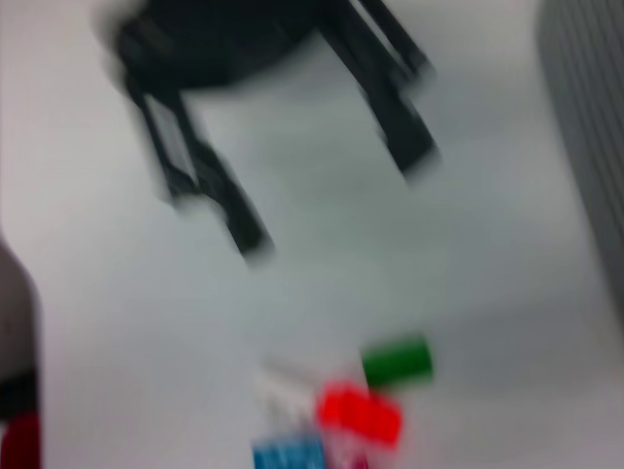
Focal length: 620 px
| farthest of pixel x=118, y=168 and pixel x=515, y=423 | pixel x=118, y=168 |
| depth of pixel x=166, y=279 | 13.1 inches |
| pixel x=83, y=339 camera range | 12.8 inches |
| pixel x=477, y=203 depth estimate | 13.0 inches |
